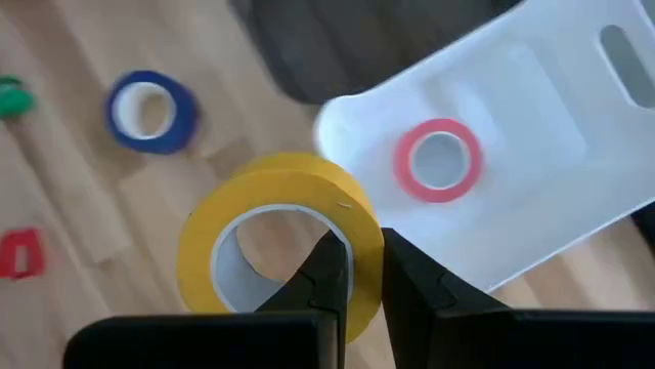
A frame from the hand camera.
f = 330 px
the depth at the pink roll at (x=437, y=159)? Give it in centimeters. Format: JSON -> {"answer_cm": 23.5}
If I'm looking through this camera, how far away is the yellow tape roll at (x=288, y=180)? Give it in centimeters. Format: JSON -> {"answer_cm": 8.9}
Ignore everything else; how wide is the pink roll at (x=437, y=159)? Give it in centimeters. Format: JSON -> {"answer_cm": 6.0}
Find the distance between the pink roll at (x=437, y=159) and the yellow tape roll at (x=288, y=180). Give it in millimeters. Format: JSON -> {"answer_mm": 170}
